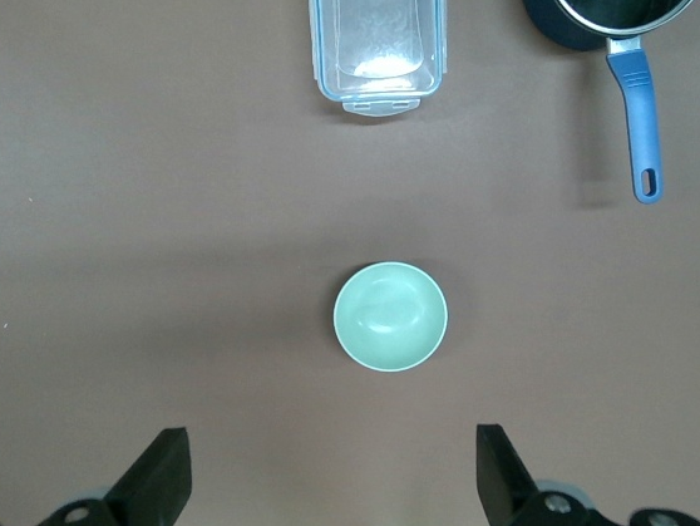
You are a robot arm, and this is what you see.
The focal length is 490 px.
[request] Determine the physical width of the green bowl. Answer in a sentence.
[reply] The green bowl is approximately 0.137 m in width.
